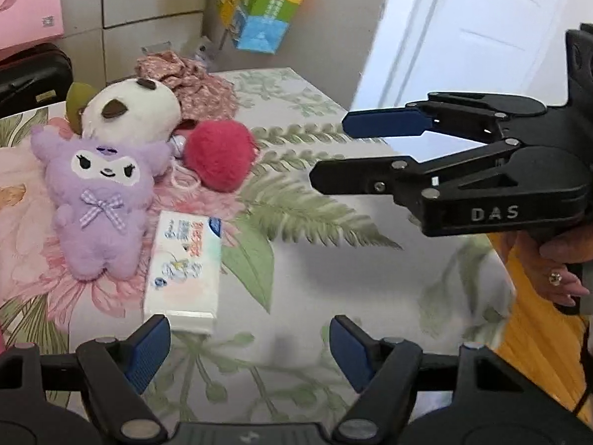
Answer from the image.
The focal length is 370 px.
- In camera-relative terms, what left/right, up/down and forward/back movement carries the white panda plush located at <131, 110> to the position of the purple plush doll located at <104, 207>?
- left 0.1 centimetres / down 7.6 centimetres / back 4.2 centimetres
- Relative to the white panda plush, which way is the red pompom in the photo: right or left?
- right
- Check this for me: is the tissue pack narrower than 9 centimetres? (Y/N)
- Y
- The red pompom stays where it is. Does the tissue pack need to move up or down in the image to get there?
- up
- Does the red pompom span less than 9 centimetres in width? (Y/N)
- Y
